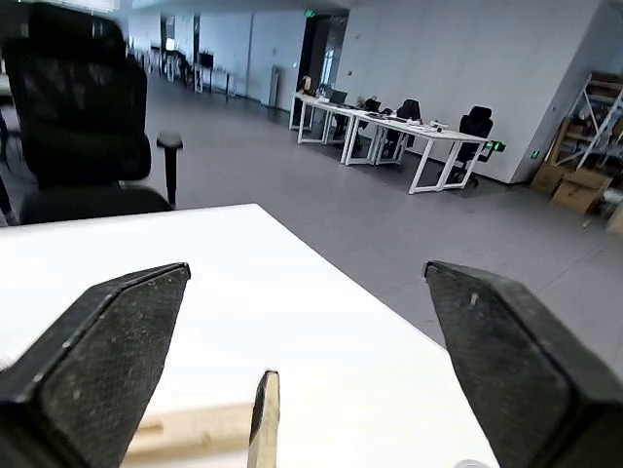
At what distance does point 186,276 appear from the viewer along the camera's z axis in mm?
97

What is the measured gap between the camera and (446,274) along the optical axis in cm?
8.6

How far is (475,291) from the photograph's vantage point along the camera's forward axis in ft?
0.244

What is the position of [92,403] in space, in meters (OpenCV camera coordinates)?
(-0.047, 0.032, 0.064)

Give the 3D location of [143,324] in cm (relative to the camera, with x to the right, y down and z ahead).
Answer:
(-4.1, 1.8, 7.5)

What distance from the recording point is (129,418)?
0.236 feet

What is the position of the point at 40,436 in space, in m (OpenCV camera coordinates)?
(-0.057, 0.039, 0.062)

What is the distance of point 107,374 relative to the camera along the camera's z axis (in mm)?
65

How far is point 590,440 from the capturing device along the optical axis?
0.256 ft

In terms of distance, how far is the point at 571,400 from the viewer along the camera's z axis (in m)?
0.073

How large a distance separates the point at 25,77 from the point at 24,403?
144.2 centimetres

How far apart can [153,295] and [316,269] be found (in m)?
0.479

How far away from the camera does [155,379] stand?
82 mm

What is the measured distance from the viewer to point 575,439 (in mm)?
80
